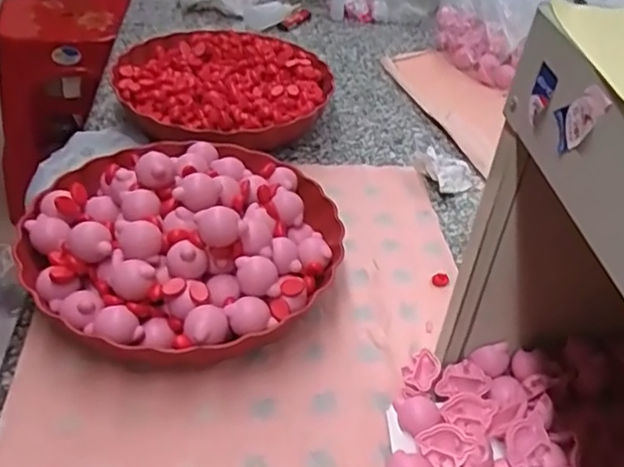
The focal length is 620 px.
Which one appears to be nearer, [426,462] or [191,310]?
[426,462]

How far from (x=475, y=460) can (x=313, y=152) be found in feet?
1.292

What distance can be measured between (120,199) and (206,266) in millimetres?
94

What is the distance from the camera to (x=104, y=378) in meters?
0.442

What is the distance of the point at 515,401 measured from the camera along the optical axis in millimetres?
412

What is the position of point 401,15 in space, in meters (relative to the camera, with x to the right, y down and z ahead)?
(0.140, -0.342, 0.964)

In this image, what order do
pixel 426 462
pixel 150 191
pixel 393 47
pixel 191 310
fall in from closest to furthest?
pixel 426 462 → pixel 191 310 → pixel 150 191 → pixel 393 47

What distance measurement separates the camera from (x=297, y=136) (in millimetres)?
664

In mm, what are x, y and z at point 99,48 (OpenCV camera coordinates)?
(-531, -465, 1584)

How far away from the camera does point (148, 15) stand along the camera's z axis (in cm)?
96.4

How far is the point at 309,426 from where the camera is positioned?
42.5 centimetres

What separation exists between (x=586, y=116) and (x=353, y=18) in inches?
29.57

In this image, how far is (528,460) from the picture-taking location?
373mm

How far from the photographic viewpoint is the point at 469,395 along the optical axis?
16.30 inches

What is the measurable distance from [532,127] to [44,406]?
357 millimetres

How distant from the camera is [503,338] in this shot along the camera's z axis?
0.421 meters

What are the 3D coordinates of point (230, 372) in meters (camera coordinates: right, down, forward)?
(-0.058, 0.100, 0.450)

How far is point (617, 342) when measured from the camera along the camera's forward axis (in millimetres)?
419

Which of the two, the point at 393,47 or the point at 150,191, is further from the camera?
the point at 393,47

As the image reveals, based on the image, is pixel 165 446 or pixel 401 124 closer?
pixel 165 446

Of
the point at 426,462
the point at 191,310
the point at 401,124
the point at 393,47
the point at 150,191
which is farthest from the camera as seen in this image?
the point at 393,47

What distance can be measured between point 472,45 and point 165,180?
1.812 ft

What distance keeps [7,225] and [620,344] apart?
2107 millimetres
